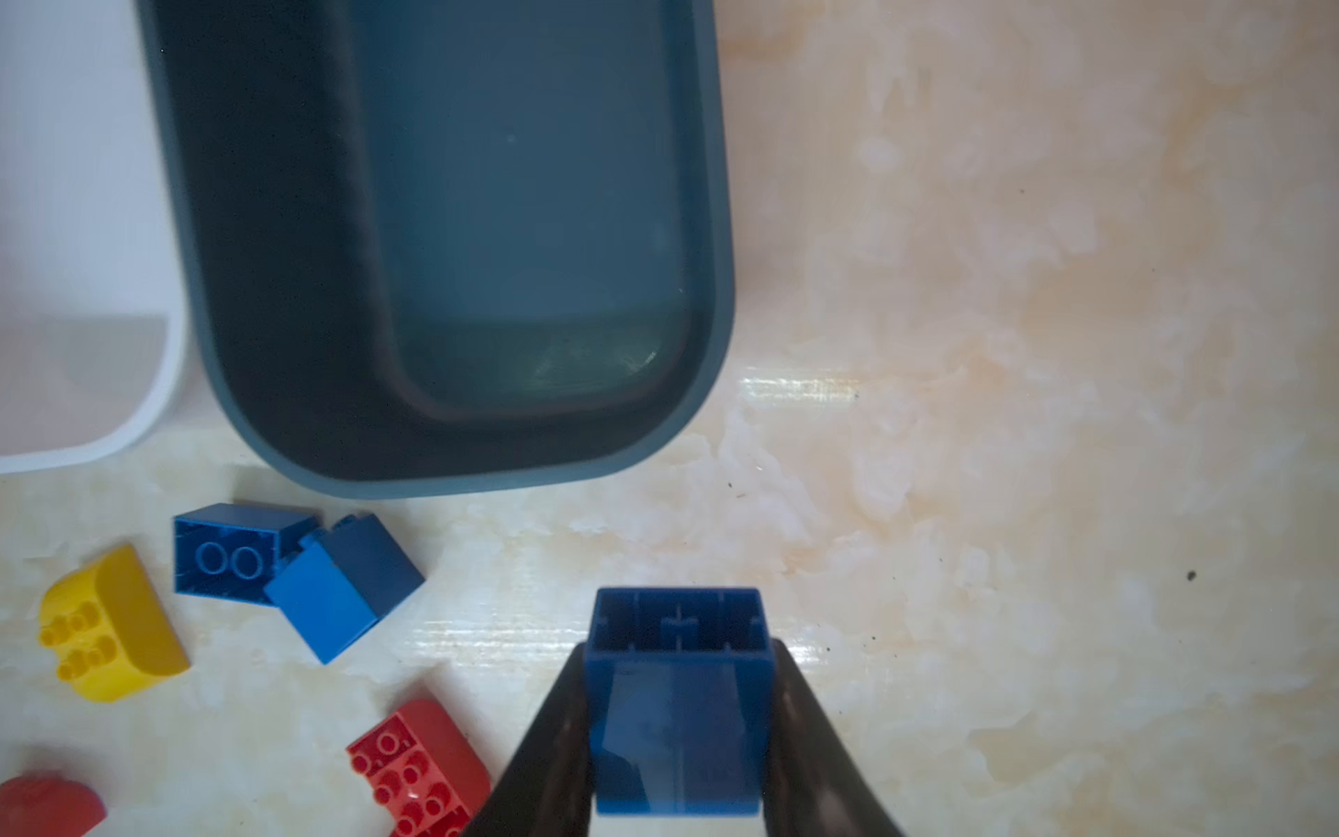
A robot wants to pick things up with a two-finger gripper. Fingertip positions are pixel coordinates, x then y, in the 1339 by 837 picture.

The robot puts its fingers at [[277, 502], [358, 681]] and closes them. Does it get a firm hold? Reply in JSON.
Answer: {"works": false, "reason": "slips"}

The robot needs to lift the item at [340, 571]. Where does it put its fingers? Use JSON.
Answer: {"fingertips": [[326, 475], [387, 669]]}

